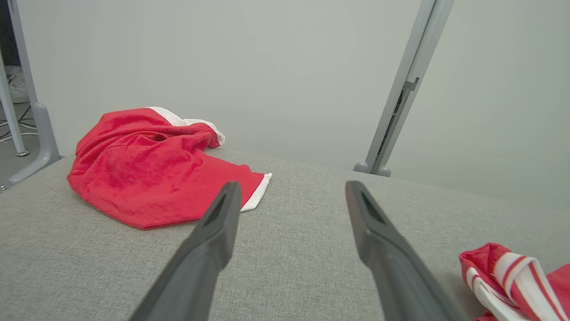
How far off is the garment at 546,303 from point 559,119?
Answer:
roughly 0.824 metres
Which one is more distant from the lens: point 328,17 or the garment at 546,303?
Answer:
I think point 328,17.
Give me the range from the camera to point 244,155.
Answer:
Point 244,155 sits about 0.453 metres away.
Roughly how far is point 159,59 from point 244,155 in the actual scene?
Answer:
~0.455 metres
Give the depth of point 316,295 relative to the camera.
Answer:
It's roughly 0.212 metres from the lens.
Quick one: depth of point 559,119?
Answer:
0.689 metres or so.
